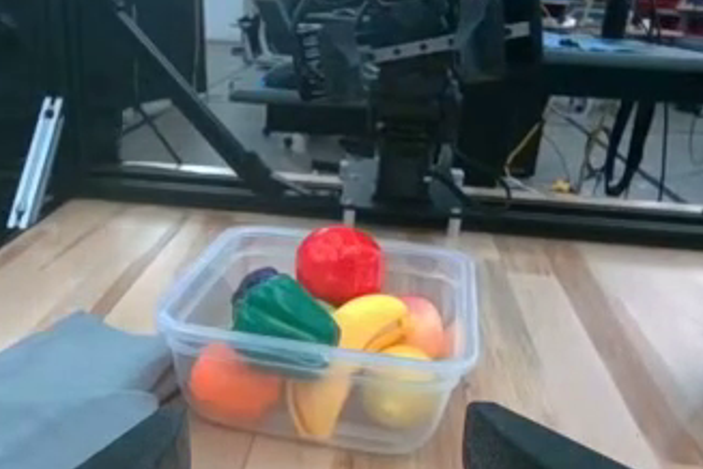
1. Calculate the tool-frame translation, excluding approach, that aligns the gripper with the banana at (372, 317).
right 5.1 centimetres, then down 8.6 centimetres
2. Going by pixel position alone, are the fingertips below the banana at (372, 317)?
yes
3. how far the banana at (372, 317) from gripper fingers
28.8 centimetres
